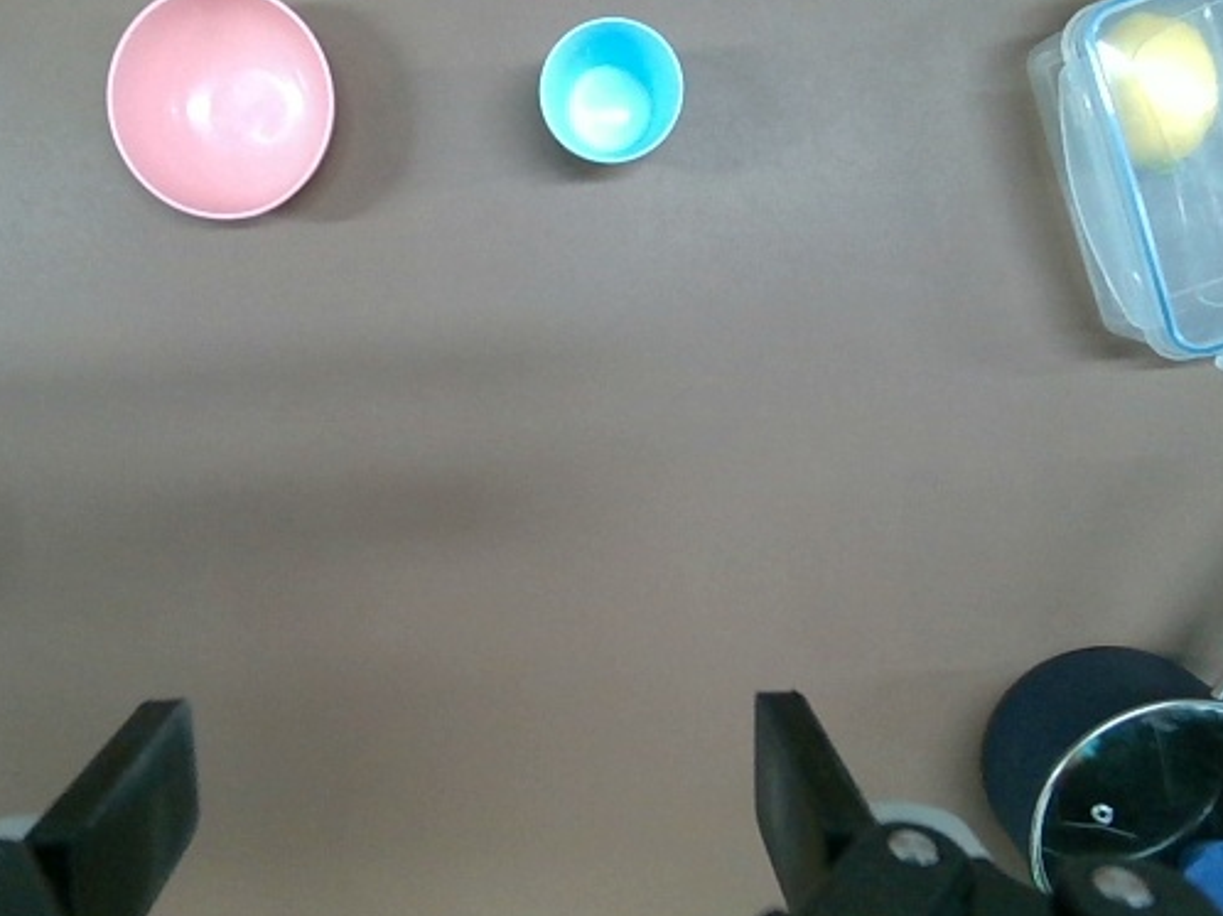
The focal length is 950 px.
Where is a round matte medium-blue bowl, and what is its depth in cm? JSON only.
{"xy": [615, 74], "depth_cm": 57.4}
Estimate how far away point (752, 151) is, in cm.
58.3
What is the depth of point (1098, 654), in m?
0.604
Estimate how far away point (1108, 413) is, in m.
0.591
